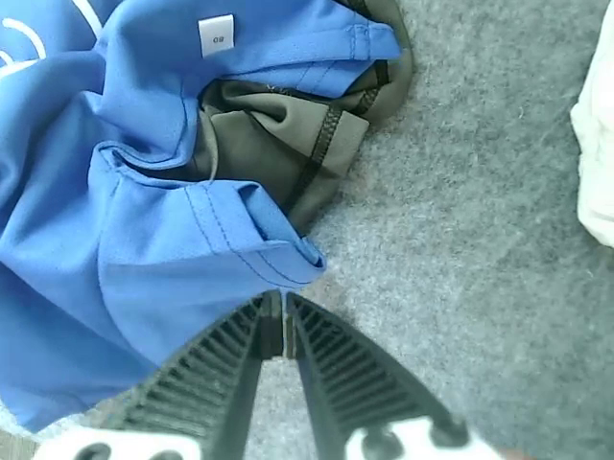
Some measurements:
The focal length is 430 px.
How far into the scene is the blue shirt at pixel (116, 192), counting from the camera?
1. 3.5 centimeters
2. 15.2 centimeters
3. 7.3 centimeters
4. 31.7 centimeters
2

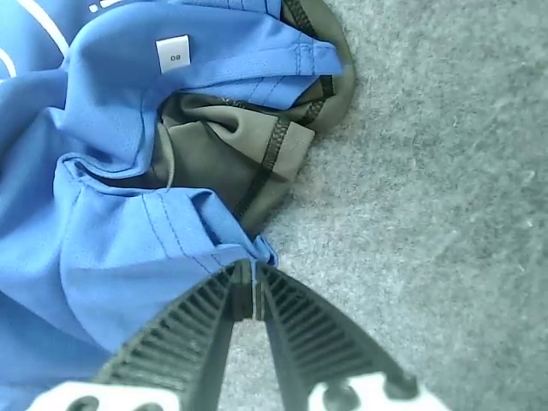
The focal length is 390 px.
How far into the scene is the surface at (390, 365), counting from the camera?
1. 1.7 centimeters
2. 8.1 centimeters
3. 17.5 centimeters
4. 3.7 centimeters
2

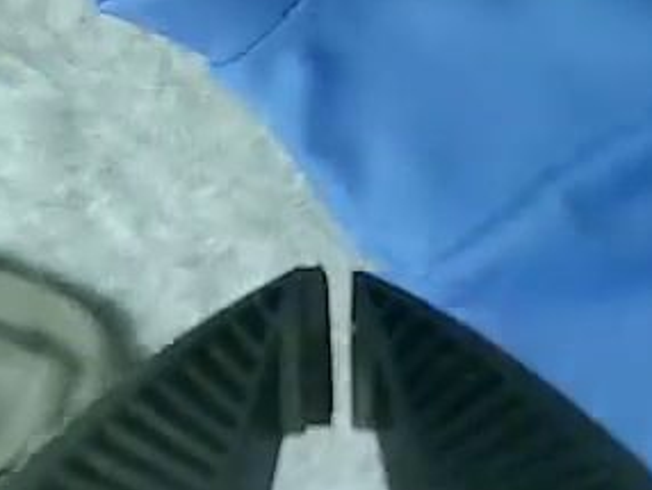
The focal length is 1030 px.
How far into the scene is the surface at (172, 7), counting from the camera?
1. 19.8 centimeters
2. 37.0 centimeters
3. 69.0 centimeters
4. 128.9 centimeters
1

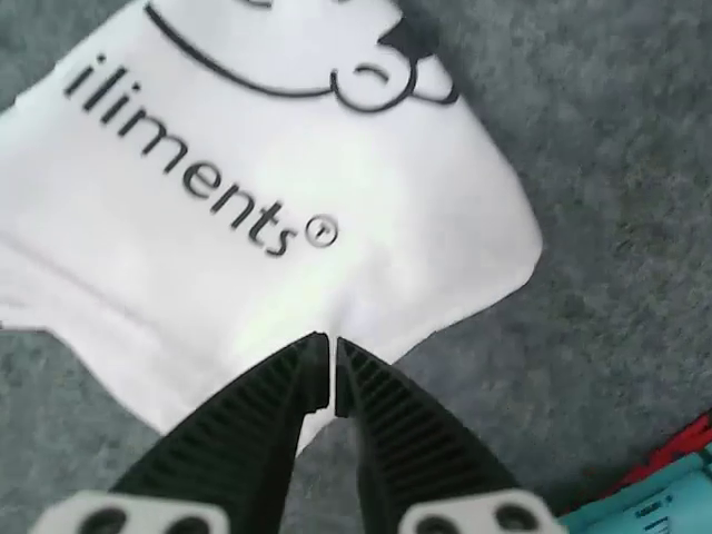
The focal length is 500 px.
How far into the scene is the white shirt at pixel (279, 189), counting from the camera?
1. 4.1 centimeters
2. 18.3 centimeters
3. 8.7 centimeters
2

